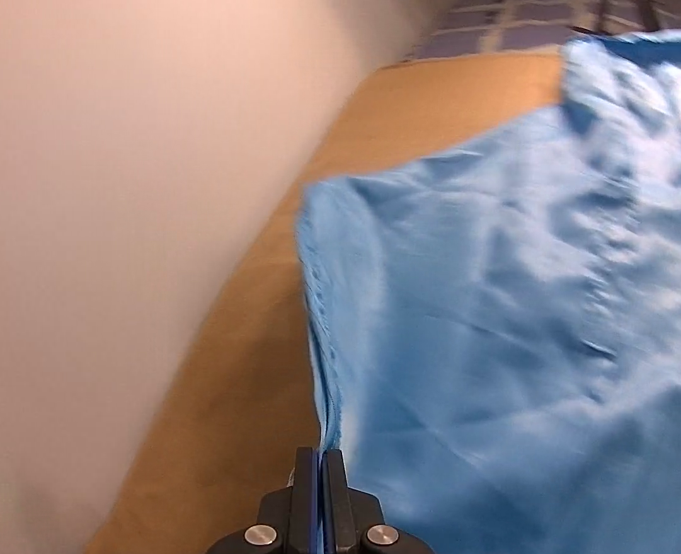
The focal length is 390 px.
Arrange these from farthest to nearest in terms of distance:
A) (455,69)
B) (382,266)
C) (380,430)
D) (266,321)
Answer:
1. (455,69)
2. (266,321)
3. (382,266)
4. (380,430)

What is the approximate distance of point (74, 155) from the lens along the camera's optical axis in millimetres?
292

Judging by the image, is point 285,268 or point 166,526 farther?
point 285,268

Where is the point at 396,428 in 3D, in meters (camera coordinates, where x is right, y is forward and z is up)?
(0.024, 0.154, -0.062)

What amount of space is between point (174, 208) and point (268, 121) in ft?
0.51

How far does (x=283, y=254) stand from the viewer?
1.210ft

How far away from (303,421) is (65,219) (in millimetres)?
277

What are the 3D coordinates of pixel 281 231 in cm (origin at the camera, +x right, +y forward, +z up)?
(-5.7, 39.3, 4.6)

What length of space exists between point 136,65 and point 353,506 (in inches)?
16.06

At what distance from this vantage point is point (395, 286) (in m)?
0.21

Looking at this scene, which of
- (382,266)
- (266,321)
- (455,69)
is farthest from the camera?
(455,69)

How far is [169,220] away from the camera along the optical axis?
0.38 meters

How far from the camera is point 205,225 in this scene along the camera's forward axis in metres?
0.41

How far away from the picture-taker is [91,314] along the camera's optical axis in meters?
0.33

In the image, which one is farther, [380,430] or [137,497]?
[137,497]

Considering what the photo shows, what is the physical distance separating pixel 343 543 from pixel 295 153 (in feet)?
1.52

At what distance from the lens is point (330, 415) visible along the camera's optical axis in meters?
0.12

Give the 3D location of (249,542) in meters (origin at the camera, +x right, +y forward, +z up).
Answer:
(-0.018, 0.065, -0.052)

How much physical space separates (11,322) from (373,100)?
1.543ft

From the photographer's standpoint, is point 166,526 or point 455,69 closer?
point 166,526

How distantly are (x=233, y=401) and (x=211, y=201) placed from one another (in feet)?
0.73

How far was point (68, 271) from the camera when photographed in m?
0.31

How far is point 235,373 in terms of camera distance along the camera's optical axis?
0.31m
